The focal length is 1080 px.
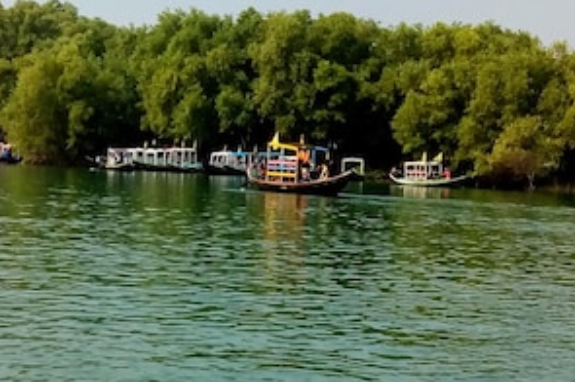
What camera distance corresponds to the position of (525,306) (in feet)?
99.5

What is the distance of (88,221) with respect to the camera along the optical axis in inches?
1960

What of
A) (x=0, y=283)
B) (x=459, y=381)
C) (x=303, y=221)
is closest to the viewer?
(x=459, y=381)

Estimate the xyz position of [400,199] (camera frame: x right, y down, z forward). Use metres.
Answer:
(8.04, 0.59, 78.62)

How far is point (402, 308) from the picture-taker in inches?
1137

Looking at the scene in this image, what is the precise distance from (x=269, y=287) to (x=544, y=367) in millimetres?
10523

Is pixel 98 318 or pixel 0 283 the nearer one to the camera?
pixel 98 318

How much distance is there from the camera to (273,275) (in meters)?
33.9

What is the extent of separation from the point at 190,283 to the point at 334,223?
24524 mm

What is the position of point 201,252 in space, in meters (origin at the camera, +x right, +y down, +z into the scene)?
(-3.12, 2.22, 39.33)

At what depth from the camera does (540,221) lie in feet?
207

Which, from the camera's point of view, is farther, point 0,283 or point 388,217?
point 388,217

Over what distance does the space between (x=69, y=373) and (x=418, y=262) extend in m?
22.0

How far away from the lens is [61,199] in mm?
64051

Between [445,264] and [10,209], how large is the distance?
25.3 meters

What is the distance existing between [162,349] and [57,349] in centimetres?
210

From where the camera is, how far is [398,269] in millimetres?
37110

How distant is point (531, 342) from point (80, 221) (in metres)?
28.7

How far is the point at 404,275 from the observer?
1399 inches

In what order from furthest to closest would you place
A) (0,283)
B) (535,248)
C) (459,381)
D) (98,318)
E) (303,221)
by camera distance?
(303,221) → (535,248) → (0,283) → (98,318) → (459,381)

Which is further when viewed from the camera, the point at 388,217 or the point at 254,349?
the point at 388,217

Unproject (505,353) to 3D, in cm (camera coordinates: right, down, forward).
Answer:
(458, 341, 2364)

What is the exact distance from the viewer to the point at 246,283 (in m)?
31.8
